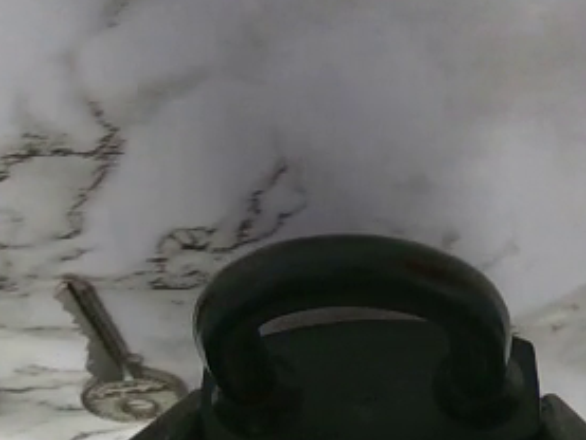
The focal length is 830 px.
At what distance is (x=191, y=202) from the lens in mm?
132

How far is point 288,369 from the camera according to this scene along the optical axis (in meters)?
0.133

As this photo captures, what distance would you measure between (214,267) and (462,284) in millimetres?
54

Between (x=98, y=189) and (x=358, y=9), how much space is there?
48 millimetres

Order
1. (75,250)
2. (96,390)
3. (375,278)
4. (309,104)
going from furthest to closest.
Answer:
1. (96,390)
2. (75,250)
3. (309,104)
4. (375,278)

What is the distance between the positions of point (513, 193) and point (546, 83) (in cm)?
2.1

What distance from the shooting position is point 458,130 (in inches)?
4.81

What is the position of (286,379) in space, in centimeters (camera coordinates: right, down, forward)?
(-0.1, 2.6, 13.2)

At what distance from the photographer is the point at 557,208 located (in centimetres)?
13.3

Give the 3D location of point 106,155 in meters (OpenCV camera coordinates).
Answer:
(-0.026, -0.009, 0.125)

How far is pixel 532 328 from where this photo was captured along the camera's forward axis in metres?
0.156

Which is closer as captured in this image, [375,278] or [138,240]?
[375,278]

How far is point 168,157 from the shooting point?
126 millimetres

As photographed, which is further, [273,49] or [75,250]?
[75,250]

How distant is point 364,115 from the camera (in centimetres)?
12.0

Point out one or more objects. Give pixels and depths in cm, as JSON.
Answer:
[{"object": "small loose metal key", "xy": [115, 369], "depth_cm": 16.2}, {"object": "black padlock", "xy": [369, 419], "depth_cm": 12.7}]

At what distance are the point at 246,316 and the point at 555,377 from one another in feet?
0.298

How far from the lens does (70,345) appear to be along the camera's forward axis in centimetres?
15.7
